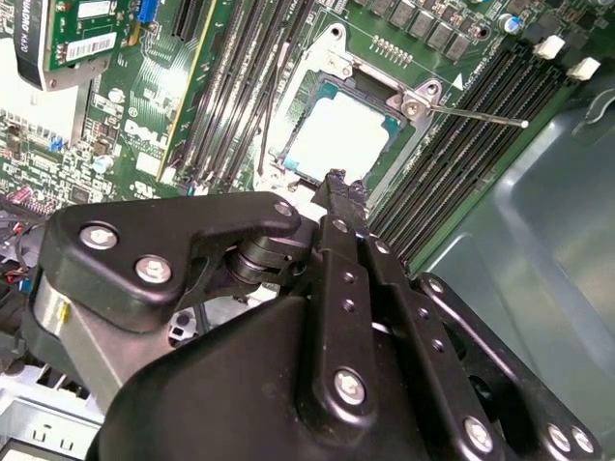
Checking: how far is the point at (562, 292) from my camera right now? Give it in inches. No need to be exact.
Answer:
Approximately 6 inches
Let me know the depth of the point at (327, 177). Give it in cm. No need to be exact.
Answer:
Approximately 16 centimetres
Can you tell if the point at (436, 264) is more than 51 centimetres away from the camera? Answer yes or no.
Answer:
No
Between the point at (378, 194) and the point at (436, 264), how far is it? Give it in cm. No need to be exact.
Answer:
Approximately 6 centimetres
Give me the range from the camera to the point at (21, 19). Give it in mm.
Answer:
Approximately 127 millimetres
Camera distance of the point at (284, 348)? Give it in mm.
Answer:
Approximately 73 millimetres
